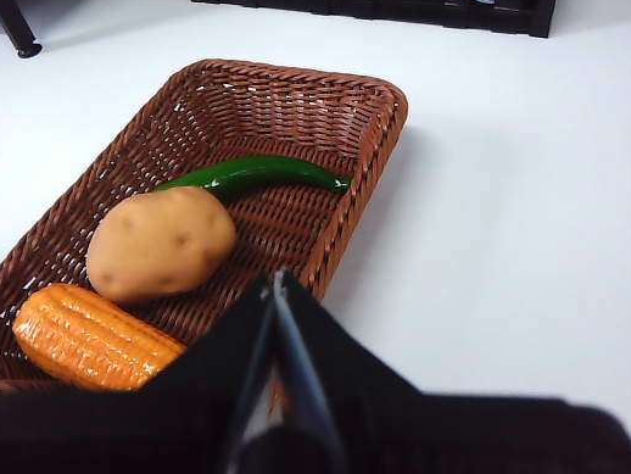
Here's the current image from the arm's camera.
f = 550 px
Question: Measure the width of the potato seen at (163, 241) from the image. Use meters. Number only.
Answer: 0.061

